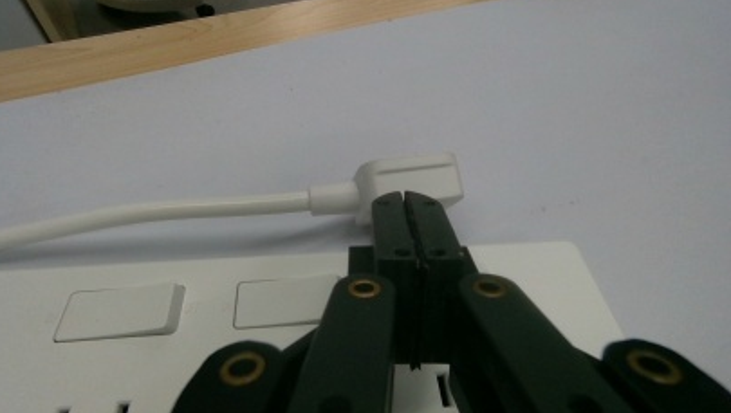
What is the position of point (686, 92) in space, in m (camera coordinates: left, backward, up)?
(-0.195, -0.237, 0.069)

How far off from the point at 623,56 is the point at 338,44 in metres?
0.190

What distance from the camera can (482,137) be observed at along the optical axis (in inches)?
7.77

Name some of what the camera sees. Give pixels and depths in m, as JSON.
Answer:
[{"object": "white plug", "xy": [414, 179], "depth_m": 0.129}]

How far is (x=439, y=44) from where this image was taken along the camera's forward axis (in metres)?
0.253

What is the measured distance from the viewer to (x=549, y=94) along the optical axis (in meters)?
0.226

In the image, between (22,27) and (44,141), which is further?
(22,27)

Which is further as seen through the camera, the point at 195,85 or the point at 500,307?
the point at 195,85

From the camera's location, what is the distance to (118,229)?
14.8 centimetres

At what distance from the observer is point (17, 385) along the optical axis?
0.090 metres

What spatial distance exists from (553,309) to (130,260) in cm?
14.2

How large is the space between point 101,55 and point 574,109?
0.298 meters

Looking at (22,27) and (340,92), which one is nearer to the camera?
(340,92)

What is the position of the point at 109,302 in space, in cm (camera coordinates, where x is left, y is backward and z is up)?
(6.8, -10.3, -2.5)

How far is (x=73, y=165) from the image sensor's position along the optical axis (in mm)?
168

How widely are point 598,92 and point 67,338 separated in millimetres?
270

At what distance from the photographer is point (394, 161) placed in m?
0.130

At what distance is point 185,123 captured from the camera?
0.622 ft
